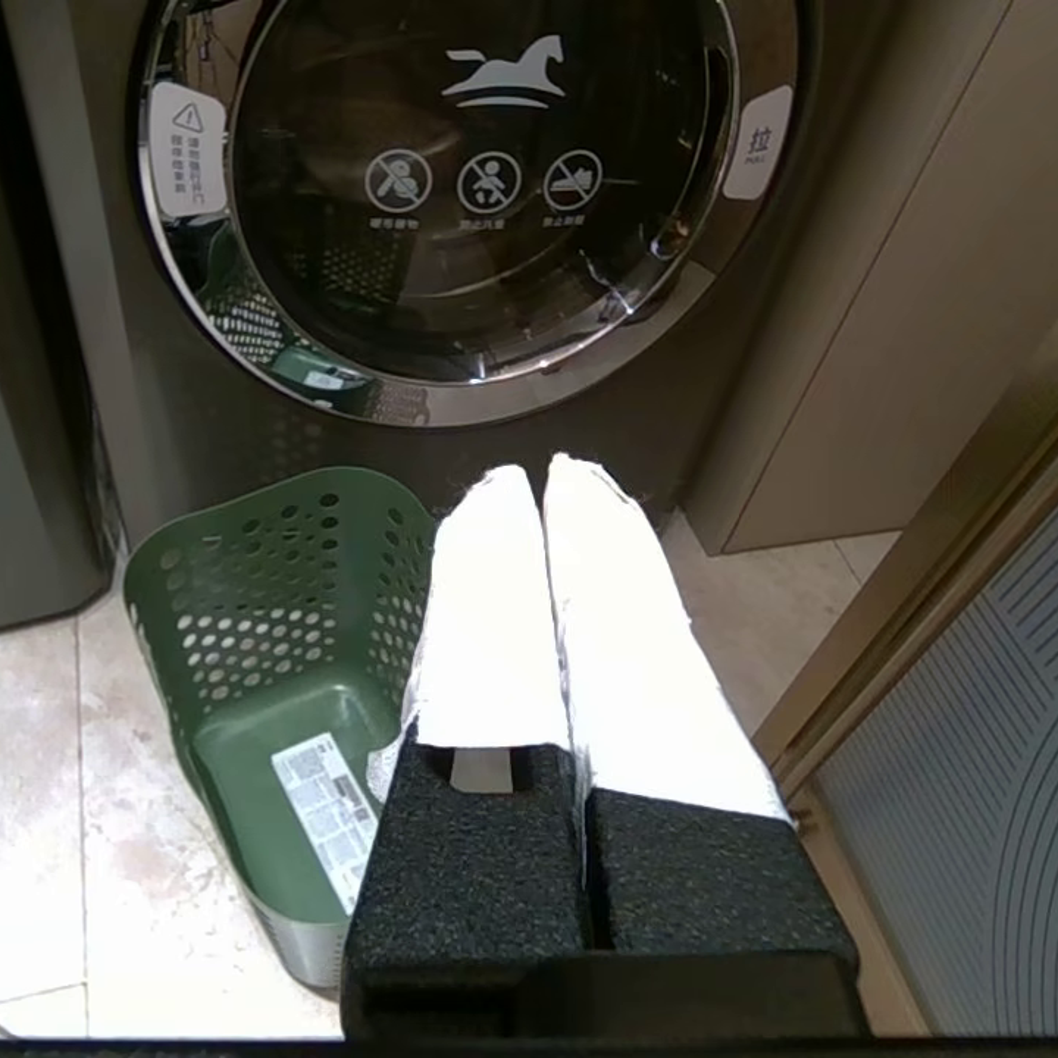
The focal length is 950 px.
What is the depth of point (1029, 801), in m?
0.693
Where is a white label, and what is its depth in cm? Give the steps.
Location: (767, 112)
Edge pixels: (745, 198), (770, 91)
Apparent size = √((770 − 745)² + (198 − 91)²) = 110 px
True size ≈ 8.7 cm
Distance from the camera = focal length × true size / apparent size = 950 × 8.7 / 110 = 75.1 cm
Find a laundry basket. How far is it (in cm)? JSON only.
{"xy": [276, 582], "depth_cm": 93.7}
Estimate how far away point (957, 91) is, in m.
0.749
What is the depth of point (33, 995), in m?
0.845
